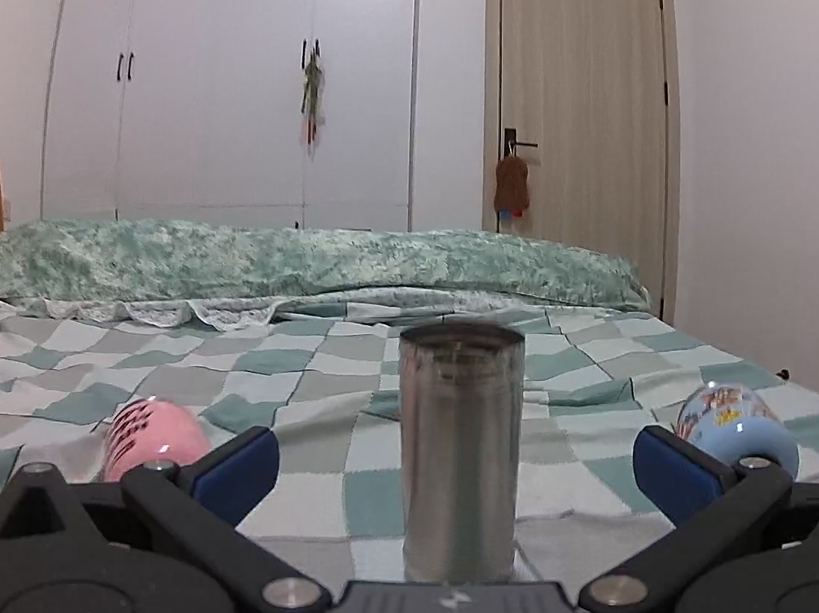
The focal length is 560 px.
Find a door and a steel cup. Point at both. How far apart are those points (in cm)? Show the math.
Door: pixel (580, 109), depth ≈ 237.0 cm
Steel cup: pixel (462, 453), depth ≈ 26.2 cm
Offset in the image plane ≈ 105.0 cm
Depth offset = 237.0 - 26.2 = 210.8 cm
Total distance = √(offset in the image plane² + depth offset²) = √(105.0² + 210.8²) = 235.5 cm
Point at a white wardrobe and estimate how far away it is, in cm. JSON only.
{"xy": [237, 35], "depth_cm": 210.6}
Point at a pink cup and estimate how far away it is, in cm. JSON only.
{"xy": [151, 439], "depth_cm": 29.5}
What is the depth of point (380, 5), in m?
2.183
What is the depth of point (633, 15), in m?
2.350
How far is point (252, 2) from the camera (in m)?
2.095
